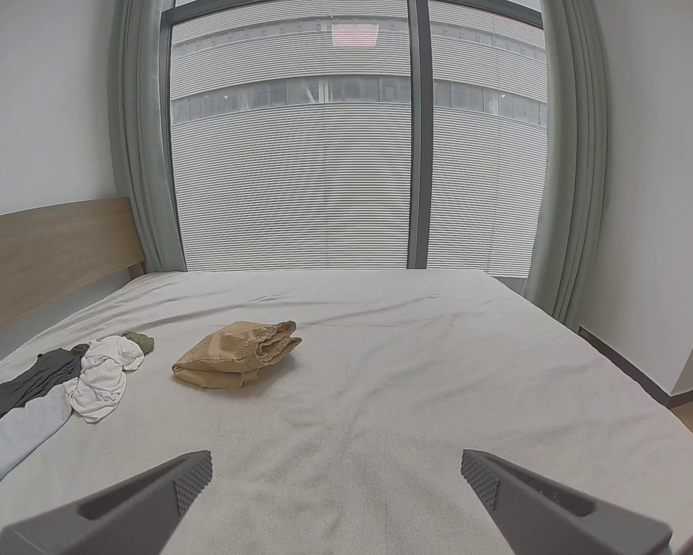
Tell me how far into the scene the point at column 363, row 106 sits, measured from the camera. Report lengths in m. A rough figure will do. About 1.35 m.
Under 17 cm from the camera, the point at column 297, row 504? No.
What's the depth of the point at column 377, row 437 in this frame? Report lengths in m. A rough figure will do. About 0.37 m.
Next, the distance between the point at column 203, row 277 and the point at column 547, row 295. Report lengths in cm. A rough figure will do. About 189 cm.
